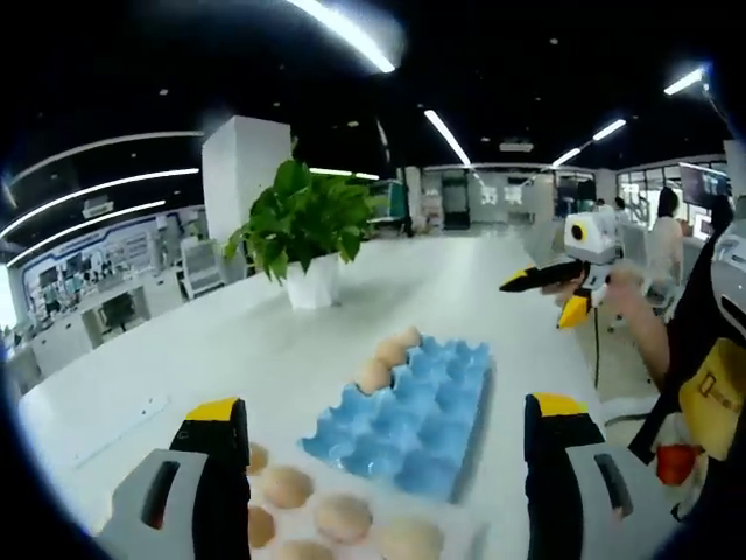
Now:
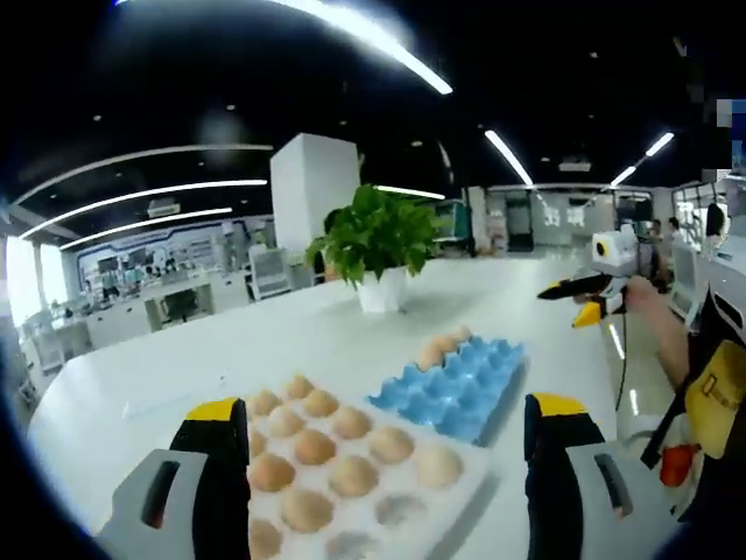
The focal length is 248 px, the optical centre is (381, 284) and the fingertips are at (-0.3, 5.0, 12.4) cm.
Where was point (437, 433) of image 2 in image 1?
[399, 492]
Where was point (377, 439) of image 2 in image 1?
[321, 512]
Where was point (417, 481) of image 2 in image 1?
out of view
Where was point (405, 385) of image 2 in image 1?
[346, 417]
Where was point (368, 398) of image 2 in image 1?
[302, 441]
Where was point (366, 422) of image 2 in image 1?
[304, 483]
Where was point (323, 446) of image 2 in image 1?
[257, 516]
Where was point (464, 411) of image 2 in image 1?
[428, 450]
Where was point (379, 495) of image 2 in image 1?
out of view
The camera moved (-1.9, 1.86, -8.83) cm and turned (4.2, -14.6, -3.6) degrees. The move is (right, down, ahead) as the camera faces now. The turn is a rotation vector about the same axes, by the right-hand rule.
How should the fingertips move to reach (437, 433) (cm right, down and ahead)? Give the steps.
Same point in image 1: (399, 492)
Lens distortion: too large to triangulate
Depth by eye ≈ 20.5 cm
Right of the camera ≈ 5.4 cm
Down from the camera ≈ 14.5 cm
From the fingertips = (right, down, depth) - fingertips = (5.4, 14.5, 20.5) - (-0.3, 5.0, 12.4) = (5.7, 9.5, 8.1) cm
If I closed now, would that point be between the fingertips? no
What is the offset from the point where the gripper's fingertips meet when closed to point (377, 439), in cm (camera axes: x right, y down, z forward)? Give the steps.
Same point in image 1: (321, 512)
Lens distortion: too large to triangulate
Depth by eye ≈ 19.1 cm
Right of the camera ≈ -0.4 cm
Down from the camera ≈ 13.9 cm
From the fingertips = (right, down, depth) - fingertips = (-0.4, 13.9, 19.1) - (-0.3, 5.0, 12.4) = (-0.1, 8.9, 6.7) cm
If I closed now, would that point be between the fingertips? no
